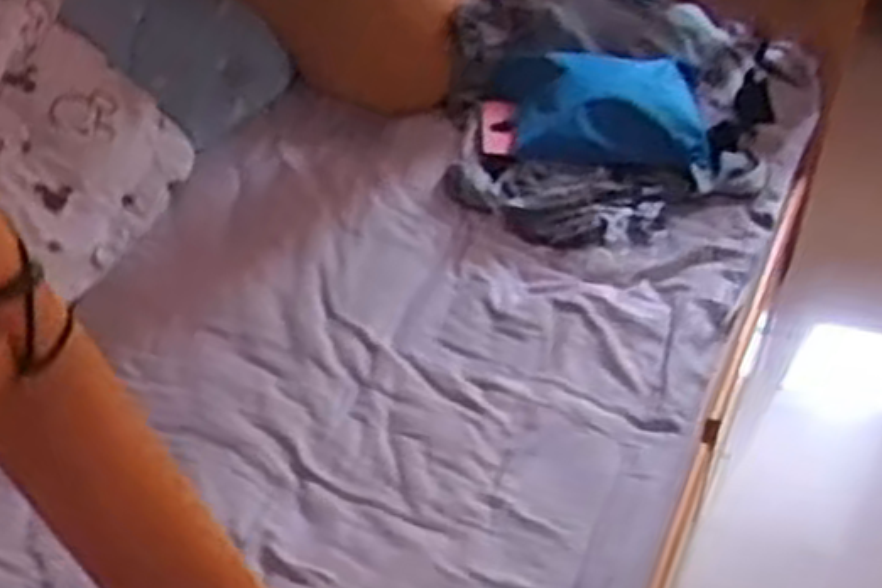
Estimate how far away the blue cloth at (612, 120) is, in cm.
186.2
